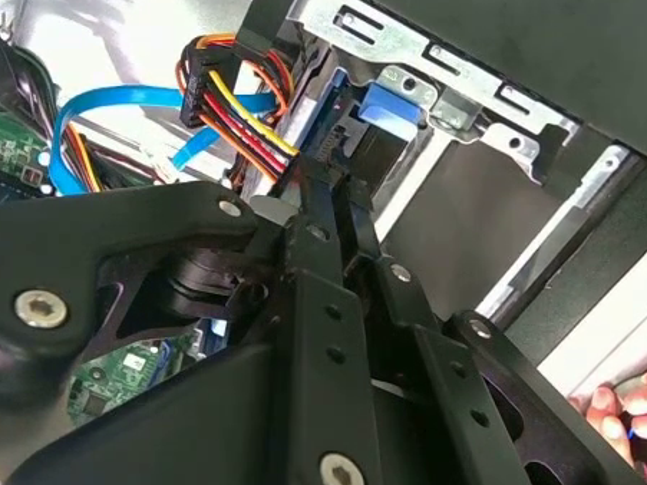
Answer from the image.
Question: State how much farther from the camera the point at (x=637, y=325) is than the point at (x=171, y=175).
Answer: 138mm

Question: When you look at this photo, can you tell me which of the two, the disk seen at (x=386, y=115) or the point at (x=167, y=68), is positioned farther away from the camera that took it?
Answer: the point at (x=167, y=68)

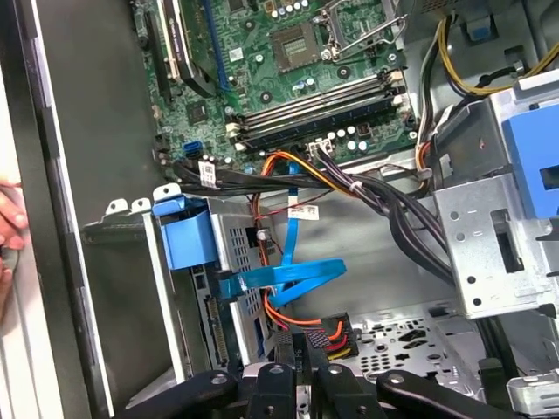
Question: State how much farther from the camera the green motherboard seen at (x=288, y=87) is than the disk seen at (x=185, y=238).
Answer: 133mm

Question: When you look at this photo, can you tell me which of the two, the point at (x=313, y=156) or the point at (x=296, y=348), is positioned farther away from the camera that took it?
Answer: the point at (x=313, y=156)

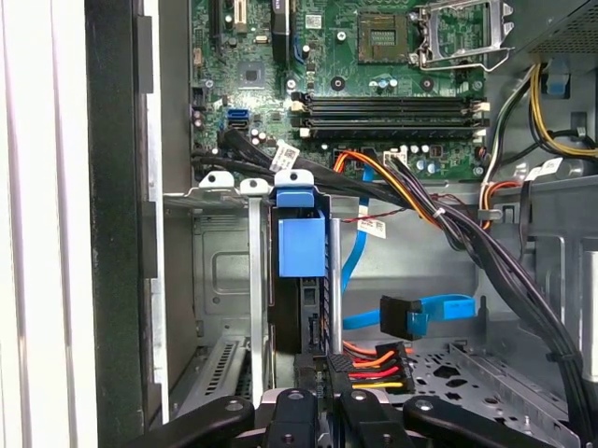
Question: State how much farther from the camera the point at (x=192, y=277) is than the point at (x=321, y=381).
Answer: 160mm

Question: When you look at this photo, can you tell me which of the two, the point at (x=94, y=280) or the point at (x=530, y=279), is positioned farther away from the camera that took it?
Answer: the point at (x=530, y=279)

